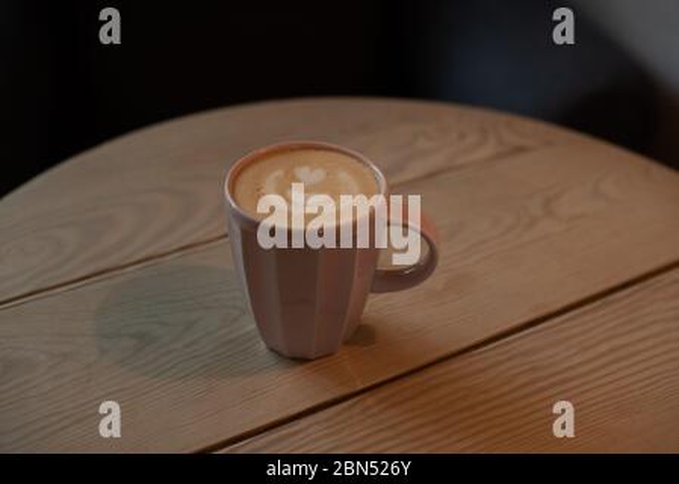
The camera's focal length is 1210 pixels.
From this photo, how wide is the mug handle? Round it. About 4cm
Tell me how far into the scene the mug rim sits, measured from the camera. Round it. About 68cm
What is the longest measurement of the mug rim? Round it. About 8cm
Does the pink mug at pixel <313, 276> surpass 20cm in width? No
